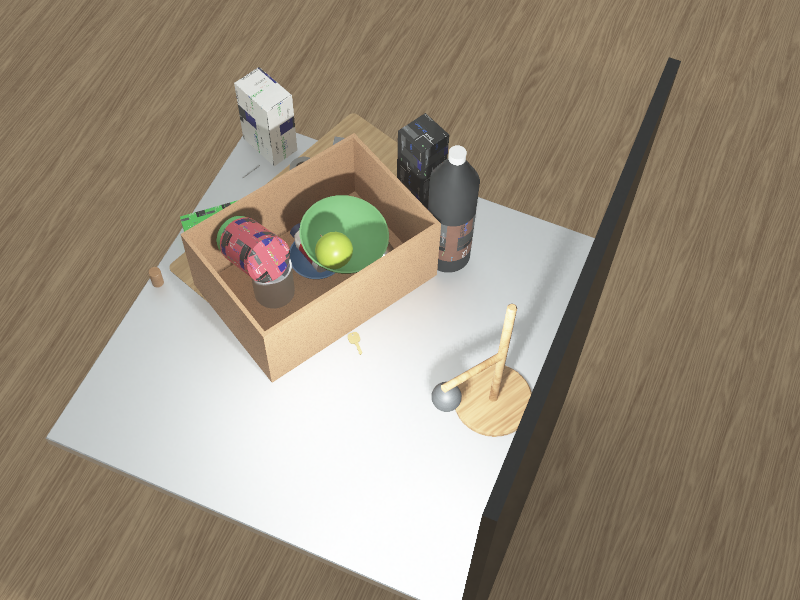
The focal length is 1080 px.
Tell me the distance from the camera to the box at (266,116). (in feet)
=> The scene depth at the box at (266,116) is 6.8 feet.
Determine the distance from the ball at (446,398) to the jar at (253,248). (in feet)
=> The real-world distance between the ball at (446,398) and the jar at (253,248) is approximately 1.4 feet.
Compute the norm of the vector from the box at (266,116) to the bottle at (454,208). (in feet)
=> A string stretched from the box at (266,116) to the bottle at (454,208) would measure 1.4 feet.
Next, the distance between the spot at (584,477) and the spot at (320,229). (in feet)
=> The spot at (584,477) and the spot at (320,229) sit about 3.4 feet from each other.
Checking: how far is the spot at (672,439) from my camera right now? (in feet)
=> The distance from the camera to the spot at (672,439) comes out to 8.8 feet.
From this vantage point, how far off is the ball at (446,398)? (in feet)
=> The estimated depth of the ball at (446,398) from the camera is 5.7 feet.
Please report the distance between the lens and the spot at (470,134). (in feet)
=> The spot at (470,134) sits 10.4 feet from the camera.
